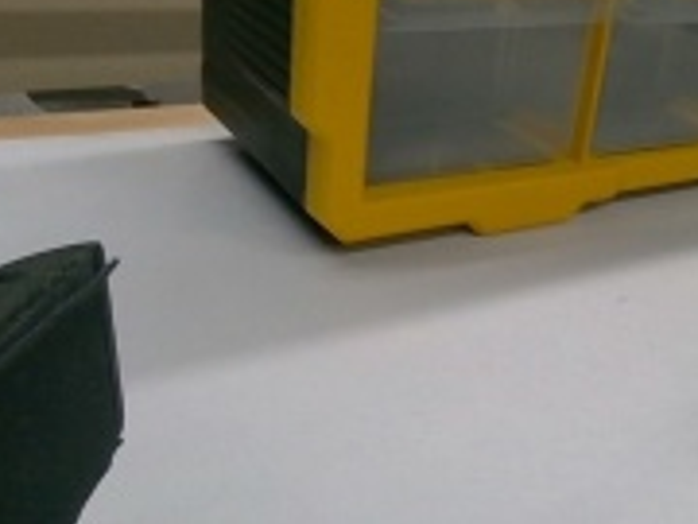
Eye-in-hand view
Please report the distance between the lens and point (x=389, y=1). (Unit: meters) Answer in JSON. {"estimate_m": 0.298}
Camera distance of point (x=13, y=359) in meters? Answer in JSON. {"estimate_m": 0.075}
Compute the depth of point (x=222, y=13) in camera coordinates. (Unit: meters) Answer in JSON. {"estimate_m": 0.390}
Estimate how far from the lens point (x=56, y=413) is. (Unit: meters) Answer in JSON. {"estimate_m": 0.082}
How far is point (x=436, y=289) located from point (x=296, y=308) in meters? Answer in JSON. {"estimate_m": 0.056}
